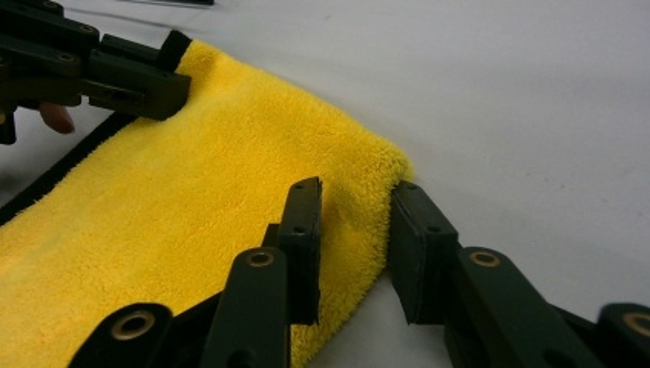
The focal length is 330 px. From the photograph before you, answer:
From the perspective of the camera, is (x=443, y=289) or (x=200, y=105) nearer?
(x=443, y=289)

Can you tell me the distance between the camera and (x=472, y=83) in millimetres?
133

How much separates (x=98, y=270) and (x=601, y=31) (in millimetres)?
208

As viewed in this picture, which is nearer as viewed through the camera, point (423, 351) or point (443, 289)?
point (443, 289)

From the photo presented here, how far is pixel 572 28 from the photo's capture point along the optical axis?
13.2 centimetres

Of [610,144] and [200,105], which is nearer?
[610,144]

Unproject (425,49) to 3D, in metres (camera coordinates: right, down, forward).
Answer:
(0.046, -0.060, 0.150)

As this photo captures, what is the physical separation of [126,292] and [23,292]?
0.177 feet

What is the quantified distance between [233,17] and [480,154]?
0.576 ft

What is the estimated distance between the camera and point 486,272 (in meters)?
0.063

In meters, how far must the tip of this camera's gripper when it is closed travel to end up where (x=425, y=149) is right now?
0.037

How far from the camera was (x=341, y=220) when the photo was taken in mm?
98

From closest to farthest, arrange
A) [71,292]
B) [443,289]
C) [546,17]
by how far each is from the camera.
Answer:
[443,289], [71,292], [546,17]

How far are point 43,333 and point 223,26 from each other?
0.182 m

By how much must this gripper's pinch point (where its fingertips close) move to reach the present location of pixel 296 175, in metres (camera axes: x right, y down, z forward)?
(-0.018, -0.009, 0.001)

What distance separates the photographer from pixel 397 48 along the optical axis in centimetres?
15.5

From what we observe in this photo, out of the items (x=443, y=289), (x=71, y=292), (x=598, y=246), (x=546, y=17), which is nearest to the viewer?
(x=443, y=289)

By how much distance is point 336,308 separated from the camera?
0.289 ft

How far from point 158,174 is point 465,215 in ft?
0.413

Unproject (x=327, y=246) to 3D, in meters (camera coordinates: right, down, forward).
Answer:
(0.001, 0.018, 0.096)

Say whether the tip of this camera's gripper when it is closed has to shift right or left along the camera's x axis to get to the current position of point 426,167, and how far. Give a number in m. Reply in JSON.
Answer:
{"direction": "right", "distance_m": 0.028}

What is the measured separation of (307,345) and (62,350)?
7.7 cm

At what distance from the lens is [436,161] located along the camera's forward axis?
121 millimetres

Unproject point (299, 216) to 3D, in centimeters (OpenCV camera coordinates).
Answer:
(-0.6, 0.8, 7.6)

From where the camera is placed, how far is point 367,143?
9.7 centimetres

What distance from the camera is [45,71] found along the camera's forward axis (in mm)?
129

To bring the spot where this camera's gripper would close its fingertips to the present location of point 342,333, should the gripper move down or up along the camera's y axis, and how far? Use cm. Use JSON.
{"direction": "down", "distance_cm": 3.5}
